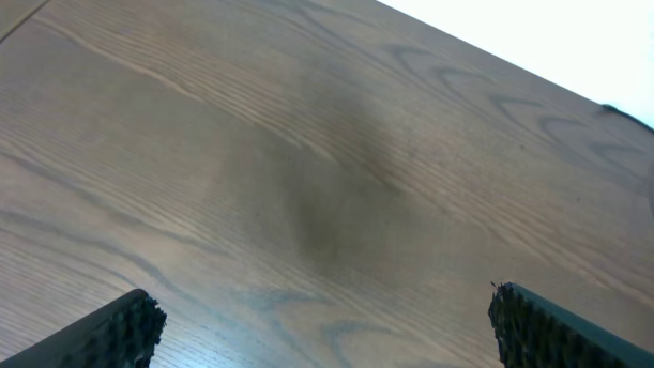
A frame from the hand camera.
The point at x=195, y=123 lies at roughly 49.4 centimeters from the camera.
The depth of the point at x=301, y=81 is 55.1 centimeters.
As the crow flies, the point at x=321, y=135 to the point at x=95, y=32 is 37.9 centimeters.
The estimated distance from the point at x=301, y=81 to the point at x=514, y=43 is 39.0 centimeters.
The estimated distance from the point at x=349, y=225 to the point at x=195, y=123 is 26.2 centimeters.
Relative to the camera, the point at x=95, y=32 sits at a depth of 52.2 centimeters.
